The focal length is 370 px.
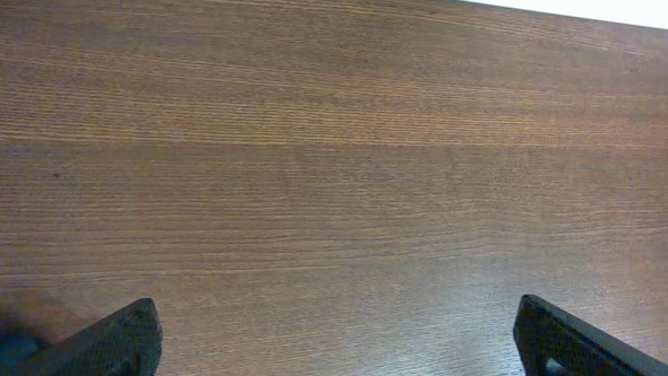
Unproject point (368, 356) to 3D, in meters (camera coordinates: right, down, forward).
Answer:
(0.030, 0.145, 0.315)

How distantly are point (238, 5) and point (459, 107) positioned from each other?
0.222m

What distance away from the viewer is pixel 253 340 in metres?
0.292

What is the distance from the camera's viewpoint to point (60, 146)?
0.878 ft

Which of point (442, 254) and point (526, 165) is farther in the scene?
point (526, 165)

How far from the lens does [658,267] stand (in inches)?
16.06

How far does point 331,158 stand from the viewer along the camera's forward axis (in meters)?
0.318

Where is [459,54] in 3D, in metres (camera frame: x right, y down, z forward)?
(0.125, -0.132, 0.359)

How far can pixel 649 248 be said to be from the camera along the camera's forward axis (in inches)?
15.99

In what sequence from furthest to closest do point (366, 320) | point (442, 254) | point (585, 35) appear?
point (585, 35) → point (442, 254) → point (366, 320)

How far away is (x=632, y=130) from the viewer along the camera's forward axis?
16.21 inches

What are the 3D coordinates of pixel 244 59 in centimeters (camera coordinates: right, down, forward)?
(-7.4, -10.7, 30.5)

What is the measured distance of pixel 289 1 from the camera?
0.318 m

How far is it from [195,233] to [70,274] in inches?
3.50

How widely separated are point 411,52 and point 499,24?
0.110 metres

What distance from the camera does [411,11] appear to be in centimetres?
34.8

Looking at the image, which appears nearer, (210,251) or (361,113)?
(210,251)

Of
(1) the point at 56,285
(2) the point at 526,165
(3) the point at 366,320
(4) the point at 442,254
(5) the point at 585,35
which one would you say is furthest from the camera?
(5) the point at 585,35

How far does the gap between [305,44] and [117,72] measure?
0.150 meters

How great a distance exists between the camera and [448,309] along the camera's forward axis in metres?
0.337

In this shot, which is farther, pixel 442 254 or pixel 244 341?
pixel 442 254

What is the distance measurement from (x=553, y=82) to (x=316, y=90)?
0.262 meters

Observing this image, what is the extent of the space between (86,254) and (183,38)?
18.0cm
